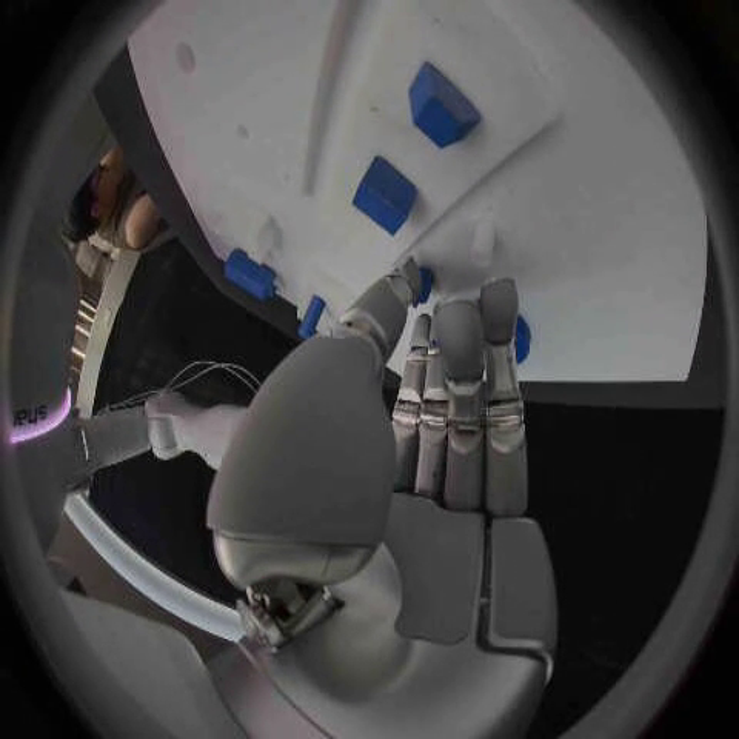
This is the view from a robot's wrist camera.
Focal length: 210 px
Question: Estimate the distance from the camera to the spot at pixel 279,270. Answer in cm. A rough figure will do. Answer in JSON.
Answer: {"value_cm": 23}

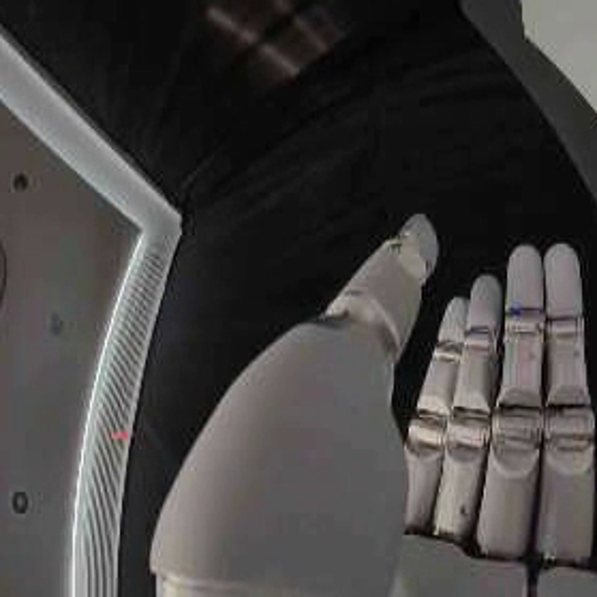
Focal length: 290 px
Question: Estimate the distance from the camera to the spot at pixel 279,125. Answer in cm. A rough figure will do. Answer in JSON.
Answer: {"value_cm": 132}

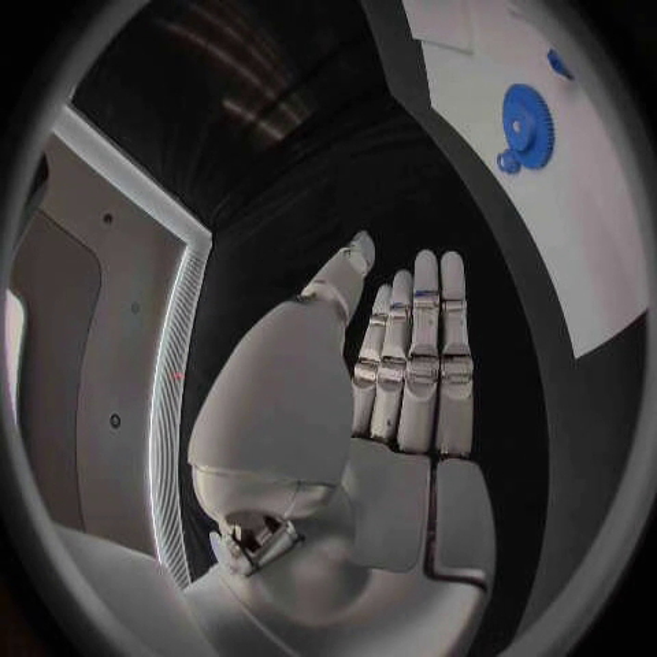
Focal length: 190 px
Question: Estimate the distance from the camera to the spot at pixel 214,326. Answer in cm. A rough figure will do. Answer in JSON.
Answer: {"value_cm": 114}

